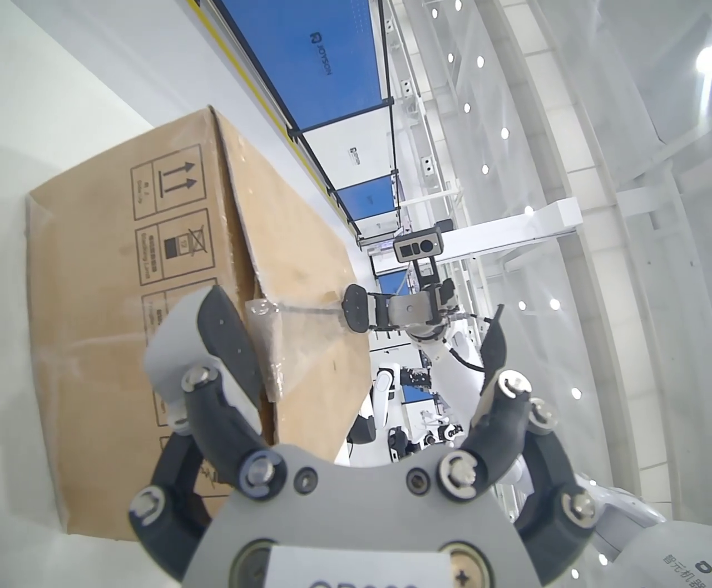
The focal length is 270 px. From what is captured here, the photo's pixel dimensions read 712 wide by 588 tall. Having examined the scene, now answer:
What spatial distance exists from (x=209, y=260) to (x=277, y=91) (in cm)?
293.0

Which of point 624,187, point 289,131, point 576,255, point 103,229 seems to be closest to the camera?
point 103,229

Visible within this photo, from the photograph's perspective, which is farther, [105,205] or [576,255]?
[576,255]

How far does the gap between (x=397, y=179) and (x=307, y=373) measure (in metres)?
4.359

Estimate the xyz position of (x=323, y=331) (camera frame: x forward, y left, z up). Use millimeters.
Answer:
(232, 34, -32)

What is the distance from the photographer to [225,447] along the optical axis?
63 mm

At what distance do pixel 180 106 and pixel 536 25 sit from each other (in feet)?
25.598

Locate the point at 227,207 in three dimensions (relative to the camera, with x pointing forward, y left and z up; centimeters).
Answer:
(13.8, 7.1, 4.6)

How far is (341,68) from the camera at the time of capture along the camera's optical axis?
7.245ft

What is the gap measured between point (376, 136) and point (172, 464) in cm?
359.8

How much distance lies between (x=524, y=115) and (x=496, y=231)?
9.595 ft

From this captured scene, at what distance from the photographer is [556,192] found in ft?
19.590

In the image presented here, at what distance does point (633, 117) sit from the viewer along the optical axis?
12.793 ft

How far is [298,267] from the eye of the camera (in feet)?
0.678

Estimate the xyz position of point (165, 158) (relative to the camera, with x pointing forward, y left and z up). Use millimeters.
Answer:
(144, 112, 77)

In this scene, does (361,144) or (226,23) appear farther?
(361,144)

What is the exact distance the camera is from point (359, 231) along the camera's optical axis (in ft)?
19.093

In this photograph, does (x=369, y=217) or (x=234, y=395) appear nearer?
(x=234, y=395)

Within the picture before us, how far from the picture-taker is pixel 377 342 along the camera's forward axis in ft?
10.530

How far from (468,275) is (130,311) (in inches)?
349.52

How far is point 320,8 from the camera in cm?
171.7

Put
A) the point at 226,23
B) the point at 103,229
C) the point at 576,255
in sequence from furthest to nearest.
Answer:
the point at 576,255
the point at 226,23
the point at 103,229

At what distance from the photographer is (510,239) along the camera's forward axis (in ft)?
19.516
